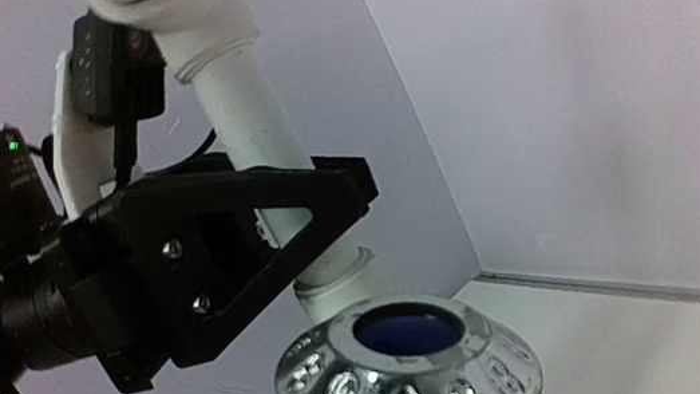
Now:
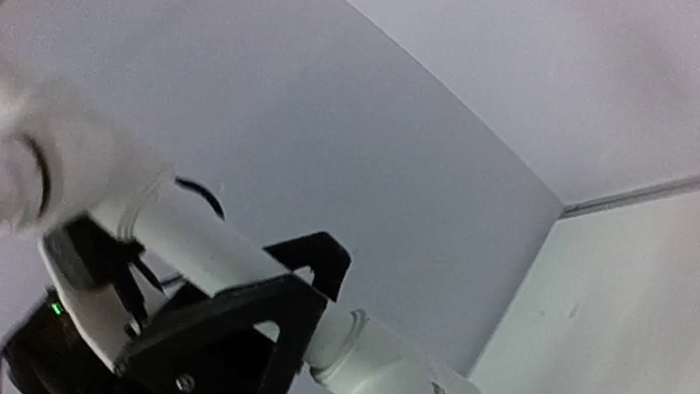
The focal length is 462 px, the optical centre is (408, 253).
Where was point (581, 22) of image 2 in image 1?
[571, 109]
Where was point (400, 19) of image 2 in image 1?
[406, 40]
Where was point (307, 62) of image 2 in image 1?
[306, 41]
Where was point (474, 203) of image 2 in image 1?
[402, 234]
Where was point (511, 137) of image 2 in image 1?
[458, 188]
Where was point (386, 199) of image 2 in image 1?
hidden
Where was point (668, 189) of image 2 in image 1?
[586, 285]
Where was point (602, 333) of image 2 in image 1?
hidden
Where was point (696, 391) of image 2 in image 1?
out of view
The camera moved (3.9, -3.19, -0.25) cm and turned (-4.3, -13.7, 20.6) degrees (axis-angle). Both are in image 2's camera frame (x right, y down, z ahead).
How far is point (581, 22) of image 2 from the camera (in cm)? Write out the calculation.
In image 1: (571, 109)
Lens distortion: too large to triangulate
Depth ≈ 48.8 cm
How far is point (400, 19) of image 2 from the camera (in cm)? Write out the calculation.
In image 1: (406, 40)
Lens distortion: too large to triangulate
Depth ≈ 67.3 cm
